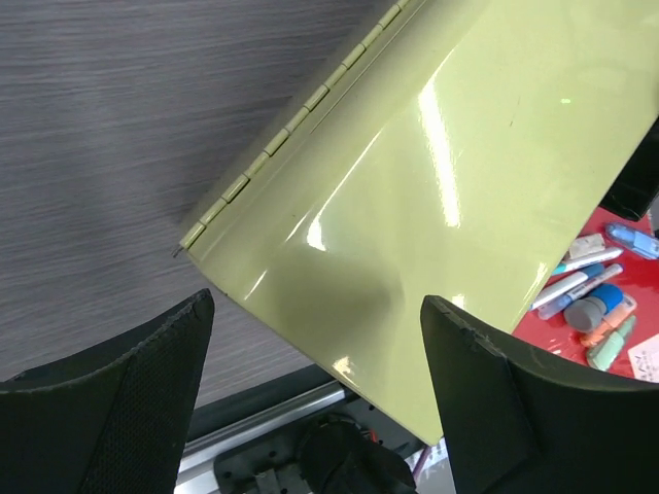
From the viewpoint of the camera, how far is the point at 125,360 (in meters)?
0.083

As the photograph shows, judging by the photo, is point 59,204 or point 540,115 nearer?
point 540,115

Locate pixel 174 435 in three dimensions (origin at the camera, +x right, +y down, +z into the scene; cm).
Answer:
(-4.3, 5.1, 10.9)

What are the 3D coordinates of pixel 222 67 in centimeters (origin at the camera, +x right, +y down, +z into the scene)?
(-8.3, -14.1, 31.1)

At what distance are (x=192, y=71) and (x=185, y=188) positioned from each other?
0.088 meters

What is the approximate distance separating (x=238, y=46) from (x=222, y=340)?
23.5 centimetres

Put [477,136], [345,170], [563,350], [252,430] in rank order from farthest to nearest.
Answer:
[563,350] → [252,430] → [477,136] → [345,170]

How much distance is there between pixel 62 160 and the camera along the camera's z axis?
27.9cm

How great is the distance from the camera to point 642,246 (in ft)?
1.557

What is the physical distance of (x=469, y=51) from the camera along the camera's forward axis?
16.1 centimetres

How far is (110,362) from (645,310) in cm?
59.3

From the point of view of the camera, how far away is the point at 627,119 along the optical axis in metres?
0.210

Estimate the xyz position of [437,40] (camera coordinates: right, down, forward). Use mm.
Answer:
(41, -81, 155)

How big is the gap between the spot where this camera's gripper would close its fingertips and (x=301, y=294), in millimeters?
8

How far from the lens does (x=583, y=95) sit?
7.60 inches

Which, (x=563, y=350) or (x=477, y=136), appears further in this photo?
(x=563, y=350)

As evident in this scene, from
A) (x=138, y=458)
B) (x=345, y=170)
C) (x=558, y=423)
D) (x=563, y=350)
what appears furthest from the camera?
(x=563, y=350)

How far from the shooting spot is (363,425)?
38.2cm

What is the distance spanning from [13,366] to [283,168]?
271 millimetres

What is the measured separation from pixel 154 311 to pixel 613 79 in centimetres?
32.8

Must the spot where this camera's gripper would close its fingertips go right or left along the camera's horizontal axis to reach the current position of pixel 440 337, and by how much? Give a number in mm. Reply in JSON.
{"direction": "right", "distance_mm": 38}

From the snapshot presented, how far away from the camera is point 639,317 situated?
48.4 cm

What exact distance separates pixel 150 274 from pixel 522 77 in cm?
27.5

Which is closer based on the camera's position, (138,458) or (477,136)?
(138,458)

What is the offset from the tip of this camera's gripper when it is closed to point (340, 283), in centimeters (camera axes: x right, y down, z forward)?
(0.7, -0.5, 0.6)

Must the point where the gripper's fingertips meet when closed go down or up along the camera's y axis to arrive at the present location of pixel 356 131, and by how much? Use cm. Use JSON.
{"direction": "up", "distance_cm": 6.2}

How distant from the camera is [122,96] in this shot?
288 mm
